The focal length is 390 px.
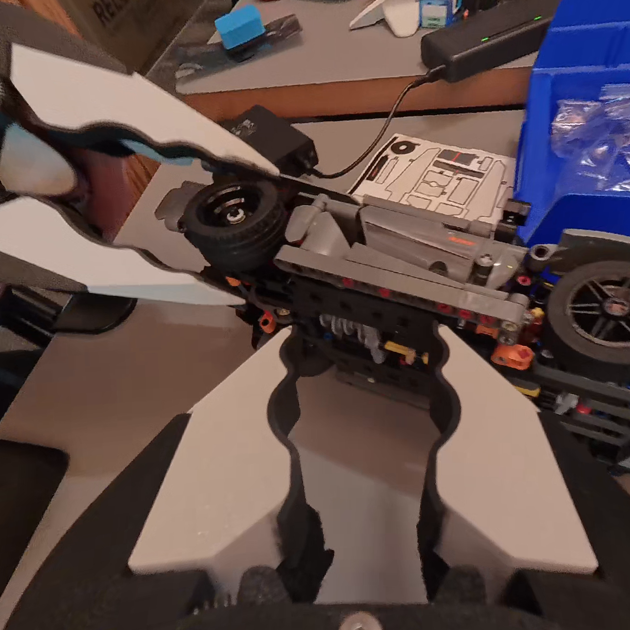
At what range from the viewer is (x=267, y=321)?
0.219 meters

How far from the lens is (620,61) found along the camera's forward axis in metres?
0.293

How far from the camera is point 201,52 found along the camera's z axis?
527 millimetres

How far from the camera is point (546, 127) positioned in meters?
0.282

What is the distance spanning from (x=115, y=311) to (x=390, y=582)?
303 mm

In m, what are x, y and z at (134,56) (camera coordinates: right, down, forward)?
(-0.986, -1.431, 2.610)

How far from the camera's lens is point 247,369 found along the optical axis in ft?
0.354

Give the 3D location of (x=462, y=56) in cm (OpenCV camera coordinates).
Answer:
(13.0, -21.8, 35.5)

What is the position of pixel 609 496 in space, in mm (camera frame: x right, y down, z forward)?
(54, 33, 62)

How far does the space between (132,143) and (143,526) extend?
18.0cm

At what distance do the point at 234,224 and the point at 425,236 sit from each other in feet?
0.258

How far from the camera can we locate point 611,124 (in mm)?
294

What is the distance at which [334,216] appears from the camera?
0.589 feet

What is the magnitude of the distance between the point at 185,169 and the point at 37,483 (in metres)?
0.333

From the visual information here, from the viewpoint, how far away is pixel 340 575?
0.647ft

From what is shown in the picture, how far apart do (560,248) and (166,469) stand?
5.66 inches

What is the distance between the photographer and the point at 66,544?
0.065m

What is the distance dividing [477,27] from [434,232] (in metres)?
0.326
